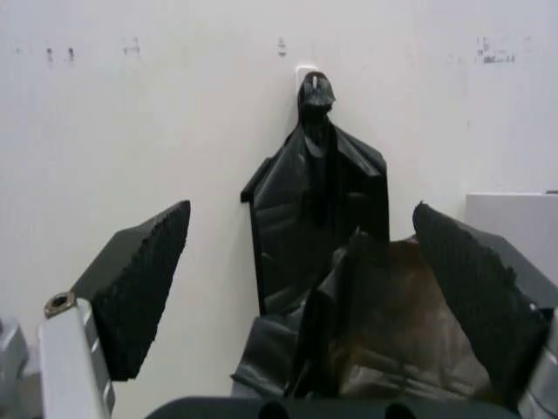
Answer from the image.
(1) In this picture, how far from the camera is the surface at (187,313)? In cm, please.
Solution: Roughly 53.3 cm from the viewpoint.
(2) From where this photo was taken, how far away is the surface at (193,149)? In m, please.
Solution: 0.528 m or so.
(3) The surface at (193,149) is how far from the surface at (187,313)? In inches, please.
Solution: It's about 9.1 in.
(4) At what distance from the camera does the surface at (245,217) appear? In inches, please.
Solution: Its depth is about 22.0 in.
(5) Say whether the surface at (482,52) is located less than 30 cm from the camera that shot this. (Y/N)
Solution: N
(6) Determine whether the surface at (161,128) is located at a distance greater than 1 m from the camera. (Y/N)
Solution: N
